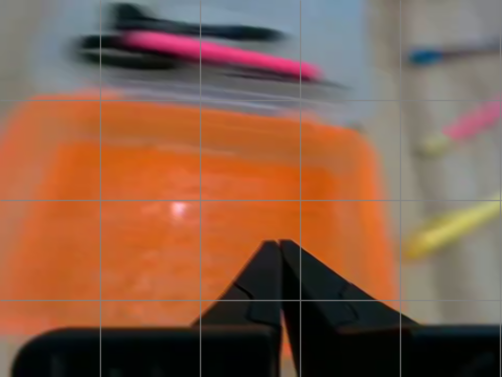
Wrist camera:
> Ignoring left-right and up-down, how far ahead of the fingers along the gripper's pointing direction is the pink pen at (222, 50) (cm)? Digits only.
17
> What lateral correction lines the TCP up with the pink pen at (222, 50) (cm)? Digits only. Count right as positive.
-3
